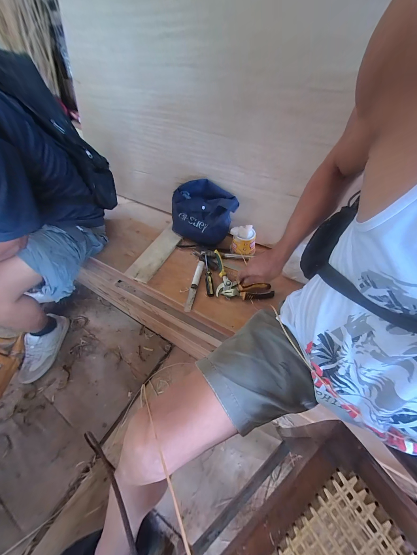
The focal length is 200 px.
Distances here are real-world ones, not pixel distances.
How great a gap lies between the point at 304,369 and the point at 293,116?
0.622 m

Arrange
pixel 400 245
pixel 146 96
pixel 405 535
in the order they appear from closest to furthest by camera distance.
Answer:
pixel 400 245 → pixel 405 535 → pixel 146 96

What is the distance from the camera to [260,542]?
0.254 meters

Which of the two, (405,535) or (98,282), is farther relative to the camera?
(98,282)

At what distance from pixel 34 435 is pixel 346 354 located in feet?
3.056

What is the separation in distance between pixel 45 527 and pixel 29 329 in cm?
53.7

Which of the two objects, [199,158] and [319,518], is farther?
[199,158]

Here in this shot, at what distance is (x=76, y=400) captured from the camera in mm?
722

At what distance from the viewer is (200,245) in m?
0.765

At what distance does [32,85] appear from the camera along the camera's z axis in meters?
0.518

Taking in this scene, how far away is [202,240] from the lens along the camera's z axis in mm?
744

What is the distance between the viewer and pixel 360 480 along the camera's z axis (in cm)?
28.4

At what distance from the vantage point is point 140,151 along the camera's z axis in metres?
0.840

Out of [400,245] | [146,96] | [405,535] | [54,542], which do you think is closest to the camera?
[400,245]

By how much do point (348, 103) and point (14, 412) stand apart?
1343 millimetres

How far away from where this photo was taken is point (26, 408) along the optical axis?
0.707 m

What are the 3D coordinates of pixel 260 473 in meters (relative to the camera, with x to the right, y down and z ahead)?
(0.126, 0.480, 0.499)

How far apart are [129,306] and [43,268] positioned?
0.308 meters

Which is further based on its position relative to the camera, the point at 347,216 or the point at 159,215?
the point at 159,215

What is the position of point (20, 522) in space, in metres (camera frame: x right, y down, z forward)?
(-0.507, 0.662, 0.551)

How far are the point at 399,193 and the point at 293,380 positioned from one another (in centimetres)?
33.2

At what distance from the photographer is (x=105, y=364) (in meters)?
0.791

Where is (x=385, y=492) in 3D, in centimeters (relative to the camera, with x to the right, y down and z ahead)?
(24.4, 29.8, 28.2)
